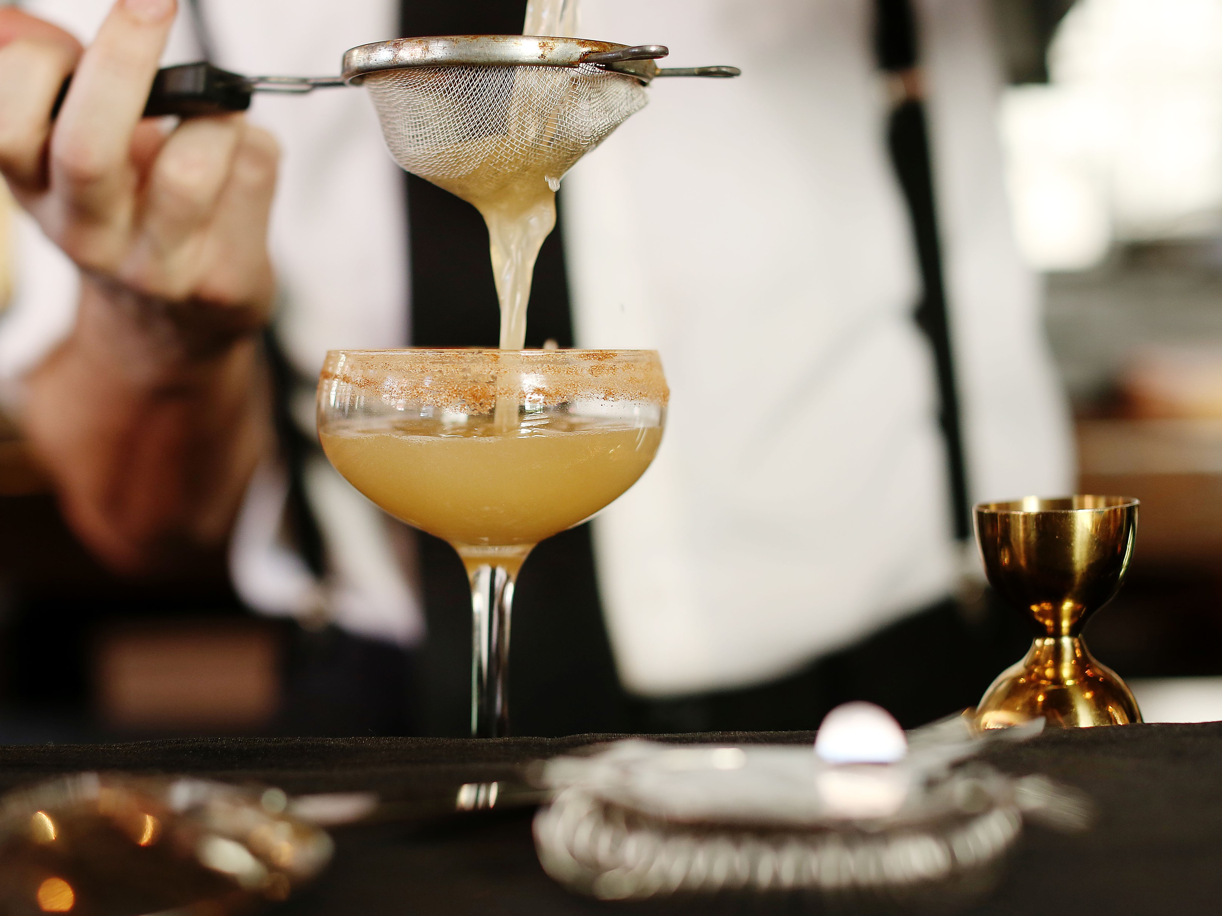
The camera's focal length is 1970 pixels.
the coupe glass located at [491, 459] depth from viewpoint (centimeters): 56
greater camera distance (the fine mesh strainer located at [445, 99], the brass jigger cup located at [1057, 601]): fine mesh strainer
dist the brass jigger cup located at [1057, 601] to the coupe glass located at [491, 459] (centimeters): 16
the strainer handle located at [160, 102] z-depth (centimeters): 62
